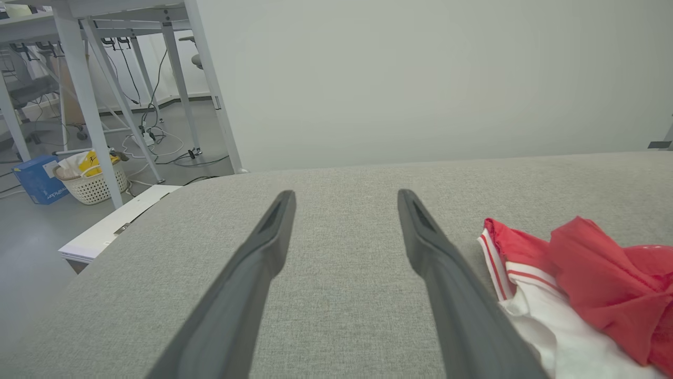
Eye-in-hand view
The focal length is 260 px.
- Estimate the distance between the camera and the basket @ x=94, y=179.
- 122.6cm
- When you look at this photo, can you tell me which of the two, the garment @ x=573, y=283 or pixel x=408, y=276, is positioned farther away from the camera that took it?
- pixel x=408, y=276
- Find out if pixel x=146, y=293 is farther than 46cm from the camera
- nope
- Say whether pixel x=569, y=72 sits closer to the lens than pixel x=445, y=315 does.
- nope
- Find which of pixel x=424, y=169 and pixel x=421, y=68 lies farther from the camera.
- pixel x=421, y=68
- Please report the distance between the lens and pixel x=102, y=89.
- 251.6cm
